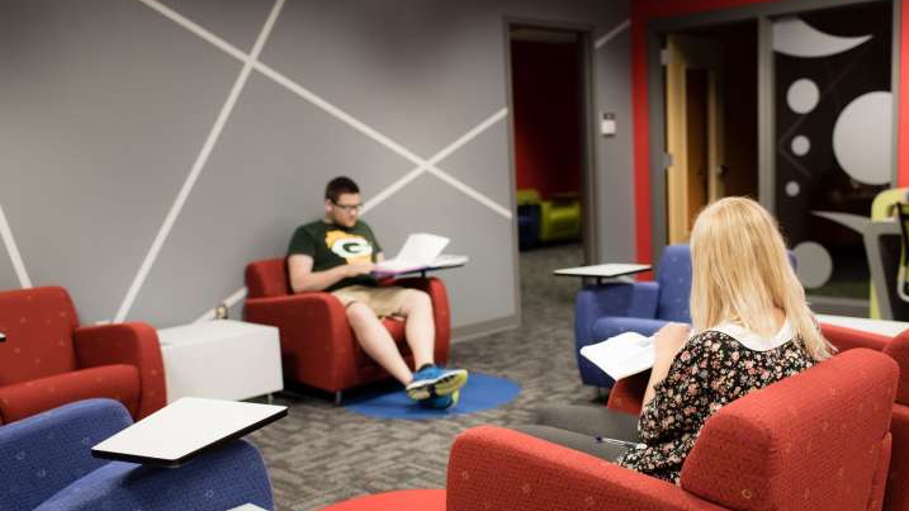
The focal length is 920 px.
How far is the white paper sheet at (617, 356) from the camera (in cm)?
250.6
